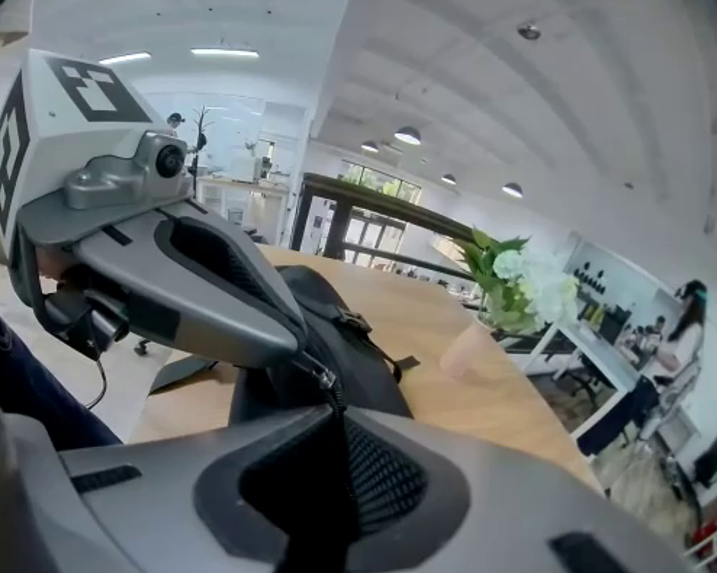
1. i need the depth for the bag at <350, 327>
[m] Number only.
0.231
2. i need the depth for point <489, 350>
[m] Number only.
0.556
3. i need the depth for point <433, 305>
[m] Number only.
0.694
4. i need the depth for point <446, 212>
[m] Number only.
5.960
5. i need the depth for point <456, 422>
[m] Number only.
0.308
6. i need the depth for point <472, 408>
[m] Number only.
0.347
